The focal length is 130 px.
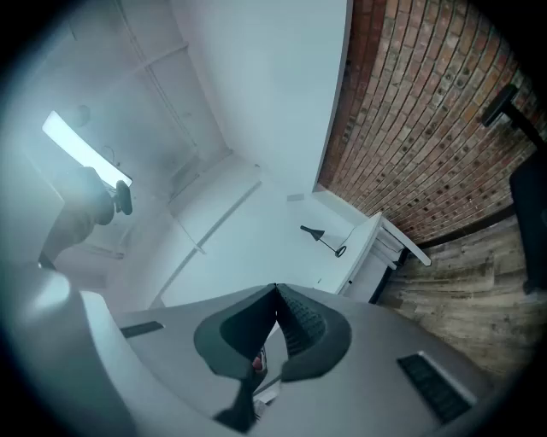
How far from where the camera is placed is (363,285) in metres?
1.112

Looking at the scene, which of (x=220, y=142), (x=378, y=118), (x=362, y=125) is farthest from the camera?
(x=220, y=142)

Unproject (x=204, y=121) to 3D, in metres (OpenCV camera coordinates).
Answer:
(-0.973, -1.303, 1.338)

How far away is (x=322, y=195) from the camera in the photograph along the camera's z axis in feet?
4.564

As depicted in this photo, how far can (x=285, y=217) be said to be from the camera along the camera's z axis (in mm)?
1486

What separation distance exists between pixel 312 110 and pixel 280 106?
0.865 ft

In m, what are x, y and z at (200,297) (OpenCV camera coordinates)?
(-0.885, 0.899, 1.212)

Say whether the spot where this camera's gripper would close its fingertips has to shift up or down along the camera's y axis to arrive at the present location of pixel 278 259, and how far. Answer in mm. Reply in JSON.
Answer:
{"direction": "down", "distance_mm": 368}

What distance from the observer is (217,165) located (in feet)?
6.023

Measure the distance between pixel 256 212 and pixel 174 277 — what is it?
1374 mm

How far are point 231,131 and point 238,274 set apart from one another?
177.6cm

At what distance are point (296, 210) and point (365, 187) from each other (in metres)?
0.777

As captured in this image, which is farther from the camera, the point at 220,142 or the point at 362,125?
the point at 220,142

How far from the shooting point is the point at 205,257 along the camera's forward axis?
138.4 cm

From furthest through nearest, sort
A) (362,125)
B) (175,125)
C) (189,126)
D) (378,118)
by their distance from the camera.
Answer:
1. (189,126)
2. (175,125)
3. (362,125)
4. (378,118)

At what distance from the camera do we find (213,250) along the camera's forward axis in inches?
55.46

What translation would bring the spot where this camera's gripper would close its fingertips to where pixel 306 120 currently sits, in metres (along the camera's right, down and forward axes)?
(0.205, -0.736, 0.648)

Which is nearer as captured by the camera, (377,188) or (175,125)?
(377,188)

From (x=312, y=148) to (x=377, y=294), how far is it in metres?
1.594

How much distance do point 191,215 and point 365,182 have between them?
202.5cm

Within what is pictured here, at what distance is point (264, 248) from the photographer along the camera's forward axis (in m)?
1.372

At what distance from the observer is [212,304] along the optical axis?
0.218 ft

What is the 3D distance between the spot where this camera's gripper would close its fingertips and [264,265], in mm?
1285

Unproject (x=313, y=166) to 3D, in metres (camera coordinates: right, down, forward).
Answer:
(0.315, -0.474, 1.076)

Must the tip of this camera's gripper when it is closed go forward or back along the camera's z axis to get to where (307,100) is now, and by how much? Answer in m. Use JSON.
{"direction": "forward", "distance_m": 0.515}

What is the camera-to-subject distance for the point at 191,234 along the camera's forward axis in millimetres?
1446
